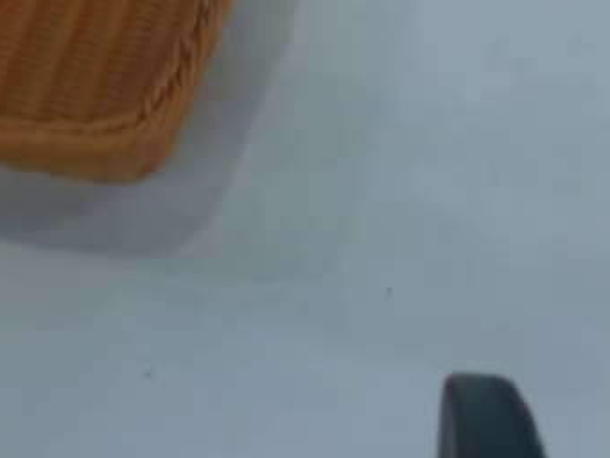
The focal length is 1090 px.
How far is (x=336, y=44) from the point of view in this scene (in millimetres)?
547

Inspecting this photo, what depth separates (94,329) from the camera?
476 mm

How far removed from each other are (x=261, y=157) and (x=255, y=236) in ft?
0.14

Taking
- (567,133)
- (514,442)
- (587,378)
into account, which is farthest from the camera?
(567,133)

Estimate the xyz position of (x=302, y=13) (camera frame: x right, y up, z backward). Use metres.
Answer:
(-0.001, 0.111, -0.557)

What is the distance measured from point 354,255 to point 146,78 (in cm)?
13.6

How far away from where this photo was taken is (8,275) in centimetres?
49.0

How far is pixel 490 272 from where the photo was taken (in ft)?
1.59

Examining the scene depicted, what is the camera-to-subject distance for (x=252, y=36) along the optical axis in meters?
0.55

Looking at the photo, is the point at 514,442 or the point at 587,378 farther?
the point at 587,378

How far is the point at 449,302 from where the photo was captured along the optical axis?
47.8cm

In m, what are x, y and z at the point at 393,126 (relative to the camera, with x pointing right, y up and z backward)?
(0.042, 0.049, -0.522)

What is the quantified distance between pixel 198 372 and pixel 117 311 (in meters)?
0.05

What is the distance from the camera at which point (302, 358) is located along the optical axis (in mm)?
467

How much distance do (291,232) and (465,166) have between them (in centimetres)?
8.7

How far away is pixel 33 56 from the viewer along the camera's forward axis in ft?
1.74

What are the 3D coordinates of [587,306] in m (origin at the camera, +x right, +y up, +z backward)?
(0.120, -0.033, -0.476)

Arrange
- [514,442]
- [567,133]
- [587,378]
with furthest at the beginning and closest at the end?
[567,133]
[587,378]
[514,442]

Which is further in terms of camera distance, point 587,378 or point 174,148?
point 174,148

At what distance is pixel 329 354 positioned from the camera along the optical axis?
0.47 metres

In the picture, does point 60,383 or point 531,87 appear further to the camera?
point 531,87

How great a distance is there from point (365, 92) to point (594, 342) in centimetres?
15.9

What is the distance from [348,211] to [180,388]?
11.2 centimetres
